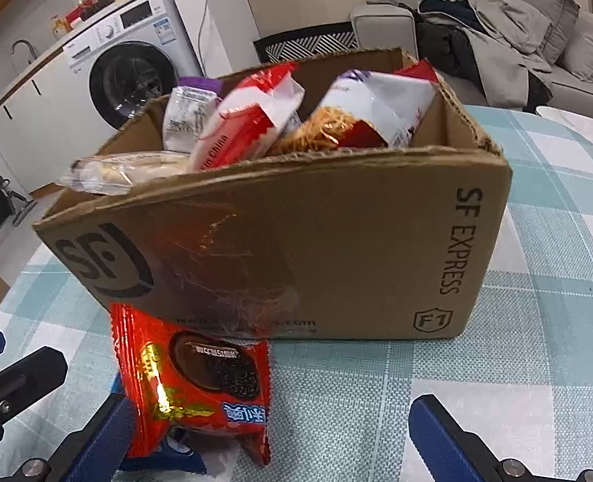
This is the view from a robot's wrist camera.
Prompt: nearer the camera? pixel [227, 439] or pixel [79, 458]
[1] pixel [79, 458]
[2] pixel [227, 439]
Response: [1] pixel [79, 458]

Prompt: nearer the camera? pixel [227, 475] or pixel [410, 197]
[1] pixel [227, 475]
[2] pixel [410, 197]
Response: [2] pixel [410, 197]

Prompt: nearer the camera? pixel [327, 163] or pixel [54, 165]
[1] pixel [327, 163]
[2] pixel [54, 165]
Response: [1] pixel [327, 163]

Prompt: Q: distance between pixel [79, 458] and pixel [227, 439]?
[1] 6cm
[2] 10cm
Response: [2] 10cm

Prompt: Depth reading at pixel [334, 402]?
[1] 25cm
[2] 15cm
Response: [2] 15cm

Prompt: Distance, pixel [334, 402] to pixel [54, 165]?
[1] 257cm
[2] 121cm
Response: [1] 257cm

